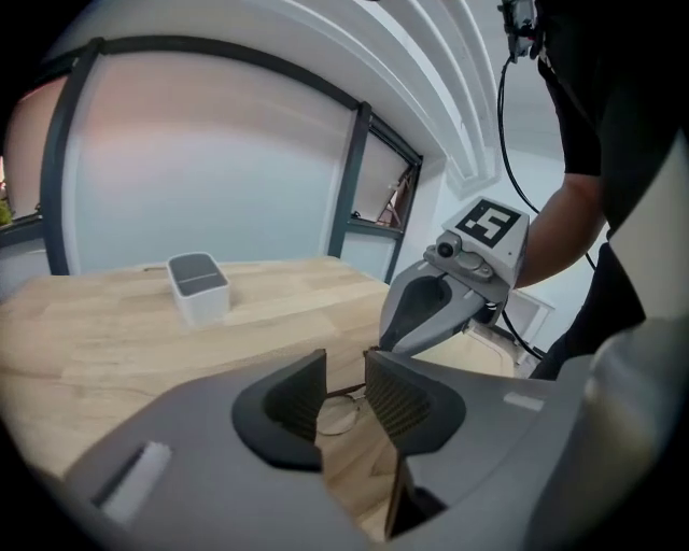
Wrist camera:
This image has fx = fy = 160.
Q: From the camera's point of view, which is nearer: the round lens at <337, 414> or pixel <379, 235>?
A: the round lens at <337, 414>
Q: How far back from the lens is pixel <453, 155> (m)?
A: 1.428 metres
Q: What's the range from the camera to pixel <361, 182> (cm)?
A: 132.6 centimetres
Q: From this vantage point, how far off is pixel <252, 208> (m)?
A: 0.790 metres
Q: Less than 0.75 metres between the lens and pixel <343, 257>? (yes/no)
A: no
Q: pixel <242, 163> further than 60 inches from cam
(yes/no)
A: no
